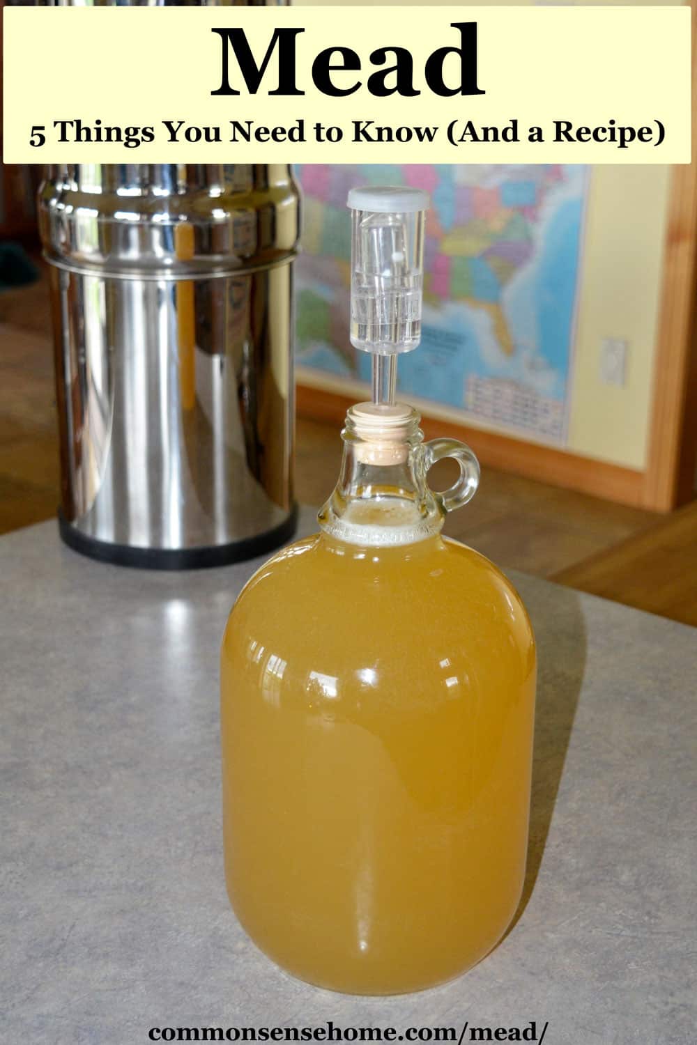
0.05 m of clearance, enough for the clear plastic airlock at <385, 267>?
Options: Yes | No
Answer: Yes
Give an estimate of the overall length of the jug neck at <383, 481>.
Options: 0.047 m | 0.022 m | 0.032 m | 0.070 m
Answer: 0.070 m
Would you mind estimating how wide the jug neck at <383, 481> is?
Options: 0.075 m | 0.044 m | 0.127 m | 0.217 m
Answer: 0.044 m
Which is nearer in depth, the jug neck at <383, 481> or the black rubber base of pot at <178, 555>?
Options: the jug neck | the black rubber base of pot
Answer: the jug neck
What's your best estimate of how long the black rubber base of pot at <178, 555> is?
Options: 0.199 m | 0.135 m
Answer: 0.199 m
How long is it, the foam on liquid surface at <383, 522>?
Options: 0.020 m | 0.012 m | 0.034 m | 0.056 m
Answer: 0.056 m
